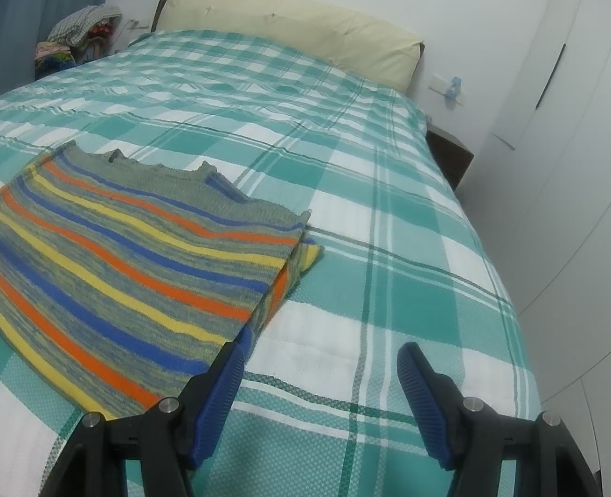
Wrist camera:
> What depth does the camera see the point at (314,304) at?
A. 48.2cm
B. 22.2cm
B.
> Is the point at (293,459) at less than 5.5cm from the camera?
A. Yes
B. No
B.
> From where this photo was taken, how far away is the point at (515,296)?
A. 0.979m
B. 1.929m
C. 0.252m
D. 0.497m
A.
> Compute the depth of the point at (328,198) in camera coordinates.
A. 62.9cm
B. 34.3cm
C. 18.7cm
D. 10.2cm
B.
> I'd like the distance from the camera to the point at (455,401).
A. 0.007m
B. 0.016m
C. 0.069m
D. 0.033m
C.
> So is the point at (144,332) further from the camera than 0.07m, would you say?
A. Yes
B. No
A.
